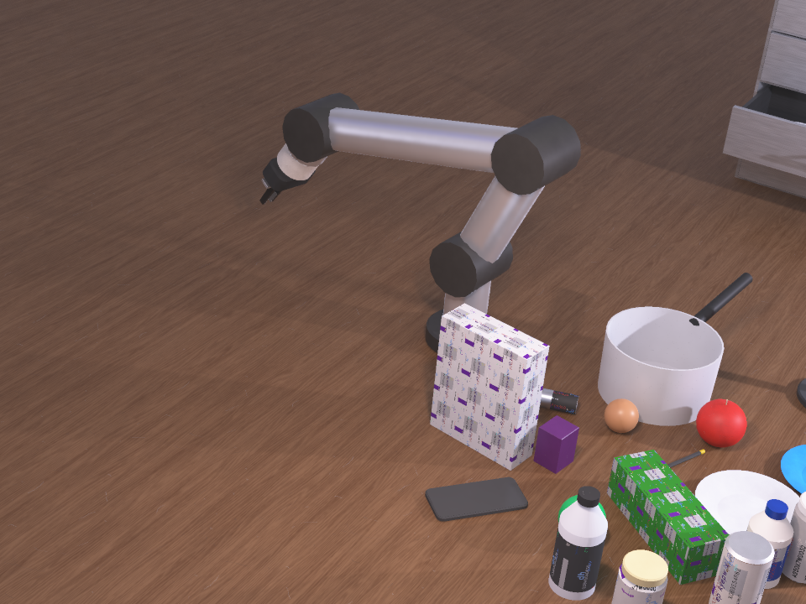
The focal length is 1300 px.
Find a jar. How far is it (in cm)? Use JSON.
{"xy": [641, 579], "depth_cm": 172.2}
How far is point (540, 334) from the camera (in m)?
2.402
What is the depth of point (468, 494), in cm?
197.8
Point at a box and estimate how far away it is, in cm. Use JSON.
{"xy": [667, 515], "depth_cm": 187.2}
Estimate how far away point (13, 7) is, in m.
3.681
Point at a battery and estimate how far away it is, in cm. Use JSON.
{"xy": [559, 401], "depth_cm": 217.7}
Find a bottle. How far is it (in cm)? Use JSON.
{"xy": [578, 547], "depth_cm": 176.1}
